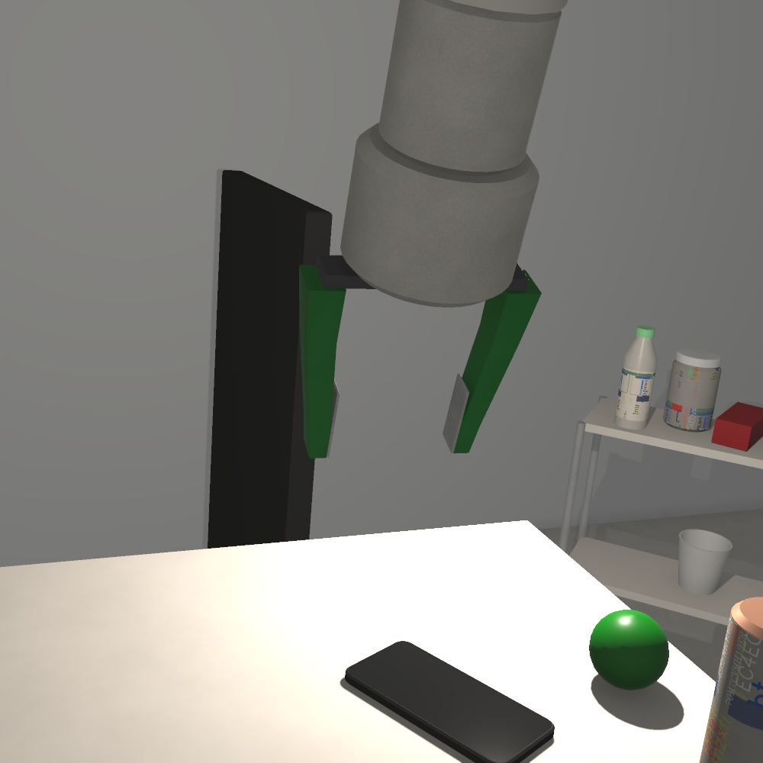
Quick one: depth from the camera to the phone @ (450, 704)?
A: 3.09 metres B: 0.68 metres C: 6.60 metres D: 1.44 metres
B
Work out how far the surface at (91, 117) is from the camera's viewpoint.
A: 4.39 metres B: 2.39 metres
B
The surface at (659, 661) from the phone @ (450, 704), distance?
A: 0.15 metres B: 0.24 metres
A
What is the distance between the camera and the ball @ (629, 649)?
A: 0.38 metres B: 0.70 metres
B
